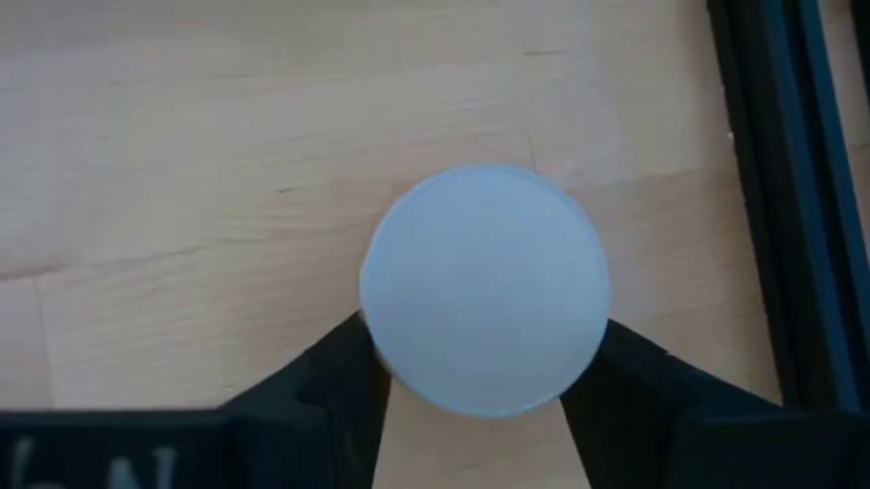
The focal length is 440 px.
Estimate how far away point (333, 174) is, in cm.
14.2
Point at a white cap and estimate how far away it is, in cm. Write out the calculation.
Position in the image: (484, 284)
Endpoints: (439, 174), (532, 406)
Apparent size = √((532 − 439)² + (406 − 174)²) = 250 px
Real size ≈ 4.2 cm
Distance from the camera = focal length × real size / apparent size = 440 × 4.2 / 250 = 7.4 cm
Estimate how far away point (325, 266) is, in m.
0.141
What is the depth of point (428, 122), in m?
0.146
